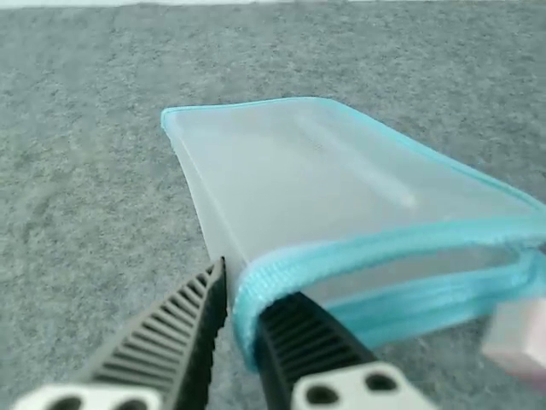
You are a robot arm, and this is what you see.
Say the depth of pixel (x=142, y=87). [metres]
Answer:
0.287m
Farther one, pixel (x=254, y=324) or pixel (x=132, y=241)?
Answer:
pixel (x=132, y=241)
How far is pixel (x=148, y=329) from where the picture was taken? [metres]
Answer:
0.094m
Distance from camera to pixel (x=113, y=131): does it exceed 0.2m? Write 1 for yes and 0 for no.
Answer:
1
